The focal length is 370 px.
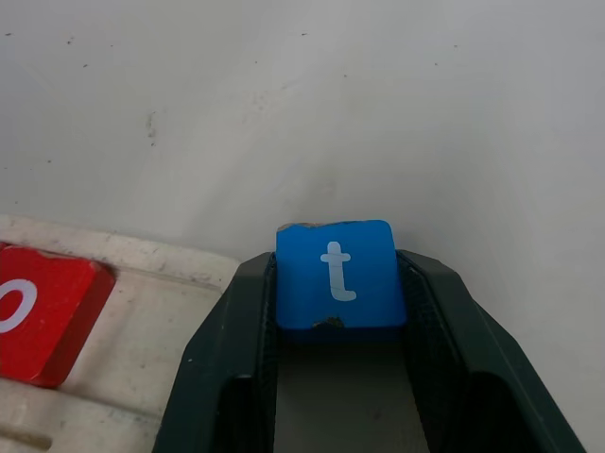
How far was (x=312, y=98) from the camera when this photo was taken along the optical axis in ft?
0.44

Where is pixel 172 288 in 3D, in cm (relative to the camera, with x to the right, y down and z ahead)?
(-3.4, 1.7, 10.0)

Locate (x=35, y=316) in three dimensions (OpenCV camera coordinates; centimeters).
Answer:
(-6.5, 2.2, 9.1)

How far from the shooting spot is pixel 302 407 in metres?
0.09

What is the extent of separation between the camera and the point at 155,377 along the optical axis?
0.09 meters

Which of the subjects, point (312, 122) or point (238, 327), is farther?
point (312, 122)

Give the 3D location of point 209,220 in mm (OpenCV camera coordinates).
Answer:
(-27, -2, 112)

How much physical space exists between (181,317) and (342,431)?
0.05 m

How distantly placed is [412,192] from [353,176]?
1.8 cm

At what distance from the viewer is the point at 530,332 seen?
0.09 meters

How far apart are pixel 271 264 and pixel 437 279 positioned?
36 mm

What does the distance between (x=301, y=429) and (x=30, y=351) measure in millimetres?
65

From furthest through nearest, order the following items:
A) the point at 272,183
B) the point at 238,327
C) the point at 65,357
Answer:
the point at 272,183 → the point at 65,357 → the point at 238,327

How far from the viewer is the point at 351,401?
0.09 meters

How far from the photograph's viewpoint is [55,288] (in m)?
0.09

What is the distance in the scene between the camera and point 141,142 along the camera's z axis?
0.427 ft

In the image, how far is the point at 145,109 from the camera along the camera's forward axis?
0.456ft

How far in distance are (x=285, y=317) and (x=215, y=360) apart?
0.082 feet

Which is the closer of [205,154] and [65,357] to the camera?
[65,357]

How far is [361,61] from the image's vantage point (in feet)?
0.46

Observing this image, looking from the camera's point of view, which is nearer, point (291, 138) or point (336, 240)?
point (336, 240)

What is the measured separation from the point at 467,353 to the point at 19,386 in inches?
3.85

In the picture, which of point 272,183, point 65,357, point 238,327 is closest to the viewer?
point 238,327
